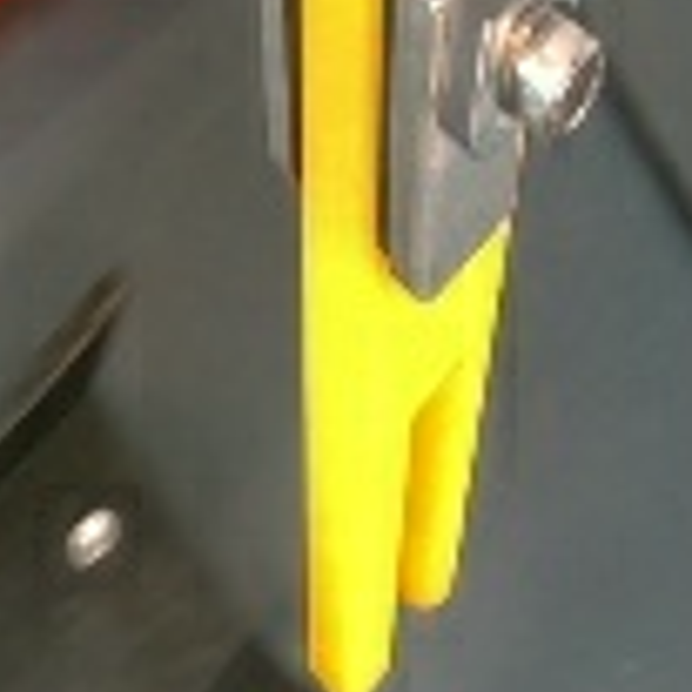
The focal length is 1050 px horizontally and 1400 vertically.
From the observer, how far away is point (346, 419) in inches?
7.19

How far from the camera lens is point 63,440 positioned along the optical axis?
29.5 cm

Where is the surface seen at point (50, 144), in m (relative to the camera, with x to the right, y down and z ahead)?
(-0.090, -0.046, 0.319)

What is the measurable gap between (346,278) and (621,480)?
0.741 feet

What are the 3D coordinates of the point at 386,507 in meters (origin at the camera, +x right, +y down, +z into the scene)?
(0.008, 0.023, 0.199)

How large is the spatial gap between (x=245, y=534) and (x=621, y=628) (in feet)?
0.432

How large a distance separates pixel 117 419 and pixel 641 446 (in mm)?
182

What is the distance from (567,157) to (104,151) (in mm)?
167

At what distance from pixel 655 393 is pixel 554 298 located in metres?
0.046

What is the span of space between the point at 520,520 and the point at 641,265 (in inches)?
3.60

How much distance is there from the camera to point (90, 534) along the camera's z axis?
11.29 inches

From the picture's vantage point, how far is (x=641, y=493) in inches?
14.39

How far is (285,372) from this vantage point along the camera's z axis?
330mm

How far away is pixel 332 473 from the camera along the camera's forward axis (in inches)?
7.61

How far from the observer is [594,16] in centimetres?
38.8

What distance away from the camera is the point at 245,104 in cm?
34.4

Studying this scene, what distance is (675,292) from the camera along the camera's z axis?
38.9 cm

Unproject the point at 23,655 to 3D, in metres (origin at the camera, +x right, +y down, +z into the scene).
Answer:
(-0.087, 0.062, 0.279)
